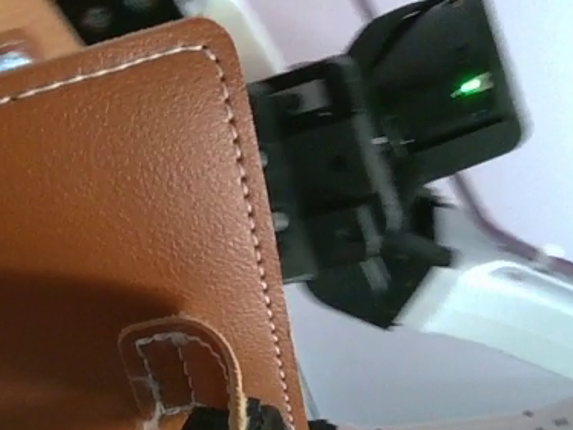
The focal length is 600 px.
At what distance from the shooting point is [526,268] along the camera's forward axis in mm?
317

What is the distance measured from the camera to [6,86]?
0.07 m

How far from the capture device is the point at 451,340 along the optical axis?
2.549 feet

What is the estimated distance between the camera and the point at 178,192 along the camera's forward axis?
86mm

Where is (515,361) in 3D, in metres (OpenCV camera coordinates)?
(0.284, 0.184, 0.771)

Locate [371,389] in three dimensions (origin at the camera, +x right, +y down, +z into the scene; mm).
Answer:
(117, 243, 842)

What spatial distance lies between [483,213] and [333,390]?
0.34 metres

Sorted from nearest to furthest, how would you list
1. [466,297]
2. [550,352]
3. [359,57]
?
[359,57] → [466,297] → [550,352]

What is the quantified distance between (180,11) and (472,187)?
1.767 ft

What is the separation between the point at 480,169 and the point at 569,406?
0.30 meters

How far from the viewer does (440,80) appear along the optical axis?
9.96 inches

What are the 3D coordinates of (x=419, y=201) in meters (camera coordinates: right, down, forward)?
(0.069, -0.007, 0.323)

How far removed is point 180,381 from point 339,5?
1.943 ft

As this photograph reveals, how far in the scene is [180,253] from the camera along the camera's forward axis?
0.09 metres

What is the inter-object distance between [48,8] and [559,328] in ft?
1.47

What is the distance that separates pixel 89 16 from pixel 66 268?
131 millimetres

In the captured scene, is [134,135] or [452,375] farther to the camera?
[452,375]

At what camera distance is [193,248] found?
0.293 ft

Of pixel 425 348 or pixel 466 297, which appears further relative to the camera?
pixel 425 348

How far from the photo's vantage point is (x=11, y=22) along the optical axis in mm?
448

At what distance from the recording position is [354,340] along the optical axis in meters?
0.81

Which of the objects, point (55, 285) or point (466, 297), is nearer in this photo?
point (55, 285)

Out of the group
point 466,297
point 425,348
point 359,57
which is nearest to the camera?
point 359,57
